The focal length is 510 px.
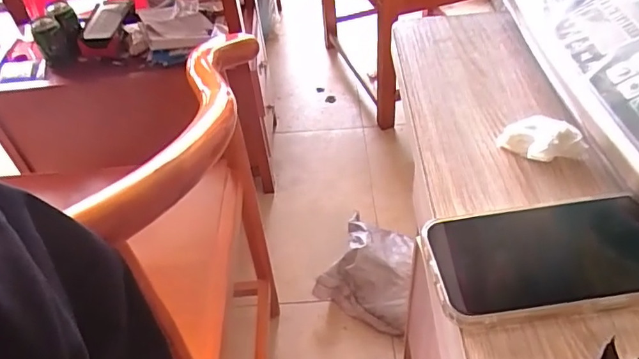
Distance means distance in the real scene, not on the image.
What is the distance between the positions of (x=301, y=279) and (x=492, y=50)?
78.9 cm

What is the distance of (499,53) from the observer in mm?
489

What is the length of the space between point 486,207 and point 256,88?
916 millimetres

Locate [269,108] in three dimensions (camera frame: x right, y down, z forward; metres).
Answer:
(-0.133, -0.188, 1.366)

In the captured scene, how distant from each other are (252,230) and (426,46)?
1.797ft

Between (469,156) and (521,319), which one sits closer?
(521,319)

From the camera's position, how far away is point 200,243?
0.754 m

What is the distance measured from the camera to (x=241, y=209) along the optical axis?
90.6cm

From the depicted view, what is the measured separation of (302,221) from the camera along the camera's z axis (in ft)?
4.383

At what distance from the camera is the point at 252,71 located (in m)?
1.146

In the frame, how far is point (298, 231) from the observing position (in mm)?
1314

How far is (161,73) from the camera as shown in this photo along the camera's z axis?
1145 millimetres

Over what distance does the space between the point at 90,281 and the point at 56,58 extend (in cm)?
105.9

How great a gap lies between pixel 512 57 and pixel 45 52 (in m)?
1.089

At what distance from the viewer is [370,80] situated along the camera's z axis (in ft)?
5.719

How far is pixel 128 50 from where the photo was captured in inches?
47.11

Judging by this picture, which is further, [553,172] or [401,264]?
[401,264]

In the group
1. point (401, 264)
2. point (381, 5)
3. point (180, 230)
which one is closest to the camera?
point (180, 230)

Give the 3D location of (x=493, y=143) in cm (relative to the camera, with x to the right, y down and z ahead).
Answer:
(13.4, -2.8, 39.4)

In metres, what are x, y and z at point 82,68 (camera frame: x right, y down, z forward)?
(-0.553, -0.260, 1.200)

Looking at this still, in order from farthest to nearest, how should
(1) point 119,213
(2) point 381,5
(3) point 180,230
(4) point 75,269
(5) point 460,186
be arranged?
1. (2) point 381,5
2. (3) point 180,230
3. (5) point 460,186
4. (1) point 119,213
5. (4) point 75,269

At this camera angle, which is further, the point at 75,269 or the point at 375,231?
the point at 375,231

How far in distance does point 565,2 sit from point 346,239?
81.7cm
